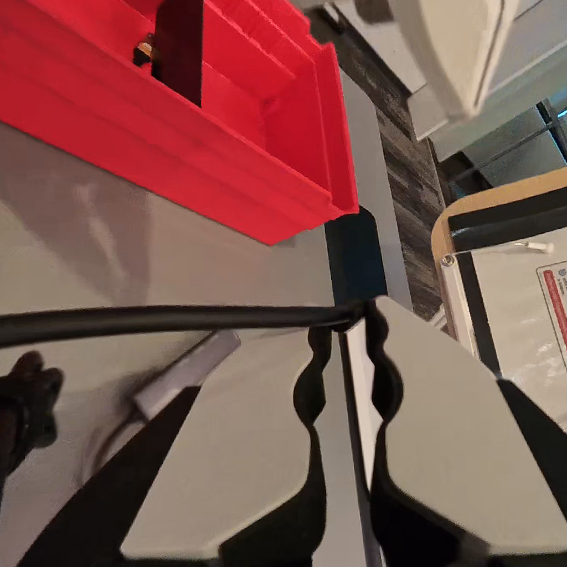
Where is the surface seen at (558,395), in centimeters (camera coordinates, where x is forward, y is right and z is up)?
(32.4, 22.7, -9.4)

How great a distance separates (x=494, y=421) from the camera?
77 millimetres

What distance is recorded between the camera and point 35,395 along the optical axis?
0.13 metres

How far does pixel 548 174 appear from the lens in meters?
0.41

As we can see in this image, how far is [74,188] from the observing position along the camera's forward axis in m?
0.34

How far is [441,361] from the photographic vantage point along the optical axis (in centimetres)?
9.6

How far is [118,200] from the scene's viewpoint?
1.175ft

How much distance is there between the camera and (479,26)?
9.8 cm

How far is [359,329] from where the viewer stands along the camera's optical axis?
501 mm

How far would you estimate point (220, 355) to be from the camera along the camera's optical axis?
13.94 inches
